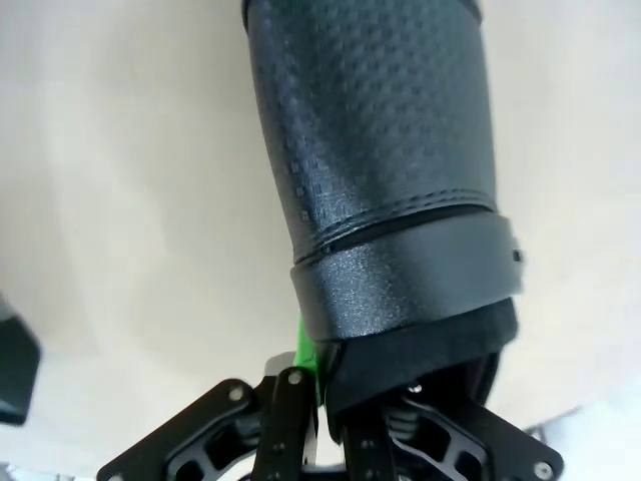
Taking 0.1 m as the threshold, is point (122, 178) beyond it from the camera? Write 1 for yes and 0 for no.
1

